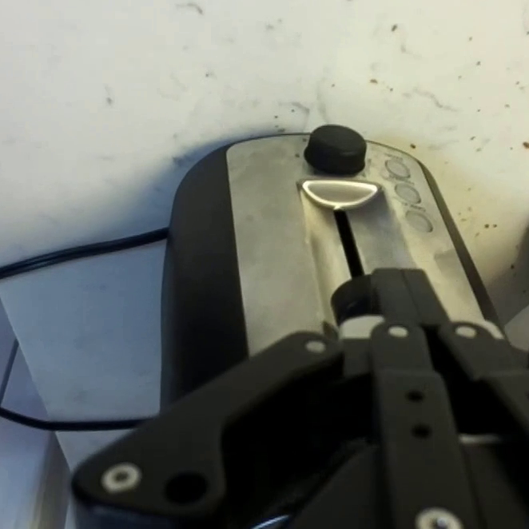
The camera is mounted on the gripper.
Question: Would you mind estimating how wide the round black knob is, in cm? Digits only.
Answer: 2.6

